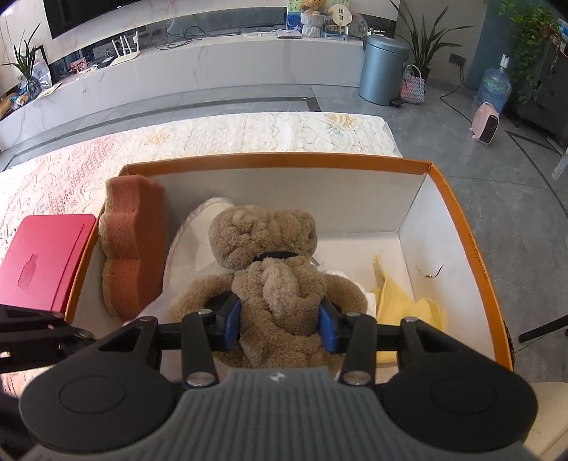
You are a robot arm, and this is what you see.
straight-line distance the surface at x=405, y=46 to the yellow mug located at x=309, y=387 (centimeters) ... not in view
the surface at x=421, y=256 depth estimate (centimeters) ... 24.7
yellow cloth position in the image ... x=401, y=305
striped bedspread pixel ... not in view
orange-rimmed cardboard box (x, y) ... x=462, y=226
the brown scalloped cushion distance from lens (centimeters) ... 16.6
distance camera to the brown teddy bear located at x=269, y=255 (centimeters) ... 13.0
